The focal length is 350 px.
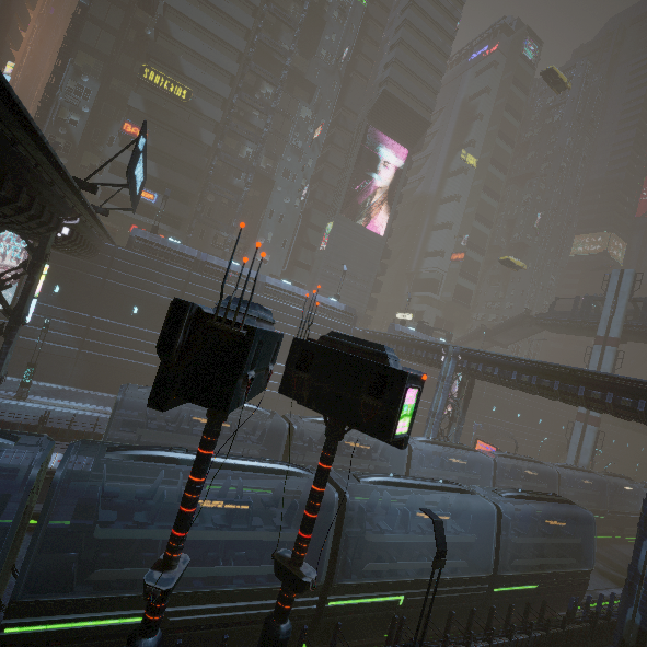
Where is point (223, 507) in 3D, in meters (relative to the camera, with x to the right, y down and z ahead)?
(-2.76, 5.06, 9.76)

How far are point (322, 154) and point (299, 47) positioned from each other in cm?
1478

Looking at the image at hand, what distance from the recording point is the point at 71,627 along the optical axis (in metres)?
8.19

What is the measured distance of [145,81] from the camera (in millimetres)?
36017

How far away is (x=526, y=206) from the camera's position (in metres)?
76.8

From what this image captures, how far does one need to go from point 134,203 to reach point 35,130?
9.17 m

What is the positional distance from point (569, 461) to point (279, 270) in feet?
135

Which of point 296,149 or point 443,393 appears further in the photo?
point 296,149

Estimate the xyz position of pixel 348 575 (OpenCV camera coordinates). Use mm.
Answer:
(856, 8680, 12377)

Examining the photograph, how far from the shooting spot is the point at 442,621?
1420 cm

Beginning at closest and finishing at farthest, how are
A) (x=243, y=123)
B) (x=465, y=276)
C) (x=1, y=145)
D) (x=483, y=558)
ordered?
1. (x=1, y=145)
2. (x=483, y=558)
3. (x=243, y=123)
4. (x=465, y=276)

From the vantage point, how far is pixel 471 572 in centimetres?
1579

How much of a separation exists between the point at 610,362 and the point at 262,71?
53.3 meters

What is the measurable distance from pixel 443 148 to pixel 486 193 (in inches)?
656

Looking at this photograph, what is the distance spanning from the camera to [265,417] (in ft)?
118

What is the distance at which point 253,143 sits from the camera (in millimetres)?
44792

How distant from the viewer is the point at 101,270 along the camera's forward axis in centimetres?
2800

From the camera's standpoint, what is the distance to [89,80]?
3518 cm

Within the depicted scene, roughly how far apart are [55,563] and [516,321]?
55778 millimetres

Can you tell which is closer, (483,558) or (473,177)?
(483,558)

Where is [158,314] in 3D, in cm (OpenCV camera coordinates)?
(-1451, -81, 3042)

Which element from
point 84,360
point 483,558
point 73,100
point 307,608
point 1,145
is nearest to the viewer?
point 1,145

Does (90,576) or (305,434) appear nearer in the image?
(90,576)
